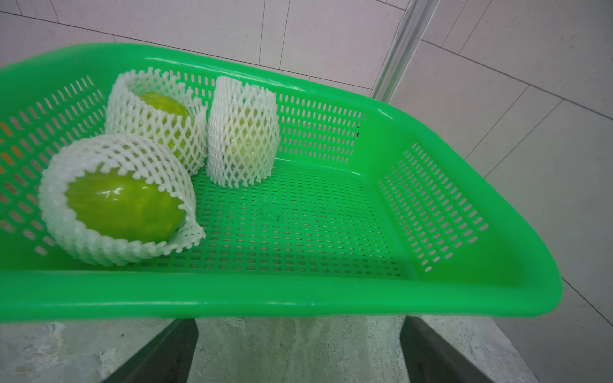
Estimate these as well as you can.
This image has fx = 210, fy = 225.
forward distance from the jaw tips along the gripper's axis to the green basket at x=373, y=228 = 0.152 meters.
lateral correction for the green basket at x=373, y=228 = Right.
